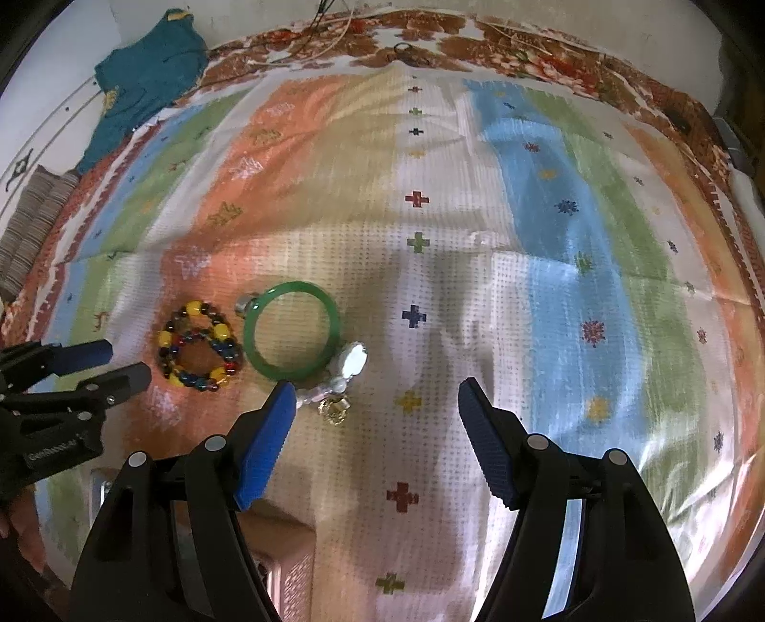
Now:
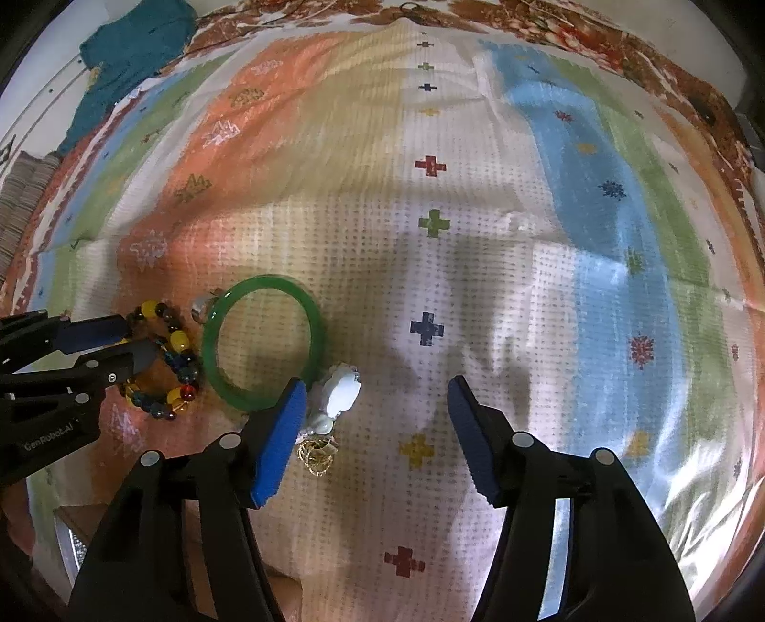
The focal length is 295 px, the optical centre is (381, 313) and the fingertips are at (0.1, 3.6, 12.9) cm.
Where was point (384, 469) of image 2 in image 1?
[384, 416]
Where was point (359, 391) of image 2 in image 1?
[366, 360]
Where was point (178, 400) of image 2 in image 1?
[221, 375]
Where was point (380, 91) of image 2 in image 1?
[377, 135]
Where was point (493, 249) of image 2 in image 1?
[462, 259]
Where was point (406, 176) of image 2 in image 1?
[398, 208]
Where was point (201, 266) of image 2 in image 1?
[240, 275]
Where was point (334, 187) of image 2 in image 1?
[345, 217]
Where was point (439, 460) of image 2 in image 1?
[425, 407]
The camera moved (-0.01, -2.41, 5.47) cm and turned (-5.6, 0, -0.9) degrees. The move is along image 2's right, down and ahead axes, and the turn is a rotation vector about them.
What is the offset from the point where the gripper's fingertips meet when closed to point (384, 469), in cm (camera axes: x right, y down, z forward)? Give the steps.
In image 1: (384, 416)
Lens distortion: too large to triangulate
Estimated depth ≈ 11.9 cm
Right of the camera ≈ 0.1 cm
Down from the camera ≈ 7.0 cm
Offset = (right, down, depth) - fingertips = (0.1, 7.0, 11.9) - (0.1, 3.6, 12.9) = (0.0, 3.4, -1.0) cm
If I closed now, would that point be between the fingertips? no
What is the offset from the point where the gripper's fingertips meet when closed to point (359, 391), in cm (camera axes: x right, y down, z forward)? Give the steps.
In image 1: (366, 360)
Lens distortion: small
With the camera's turn undone = (366, 360) rotated by (5.6, 0, 0.9) degrees = (366, 331)
Shift in y = 331 - 391 = -60 px
Pixels from centre = 331 - 313 = 18 px
Depth = (focal length · move down - pixels from centre · move ahead) / shift = (295 · (-2.41) - 18 · 5.47) / (-60) = (-710.95 - 98.46) / (-60) = -809.41 / (-60) = 13.5 cm
Right of the camera = (x - centre x) · depth / focal length = (359 - 381) · 13.5 / 295 = -1.0 cm
Down from the camera = (y - centre y) · depth / focal length = (391 - 313) · 13.5 / 295 = 3.6 cm
Offset = (right, down, depth) - fingertips = (-1.0, 3.6, 13.5) - (0.1, 3.6, 12.9) = (-1.1, 0.0, 0.6) cm
If I closed now, would that point be between the fingertips? maybe
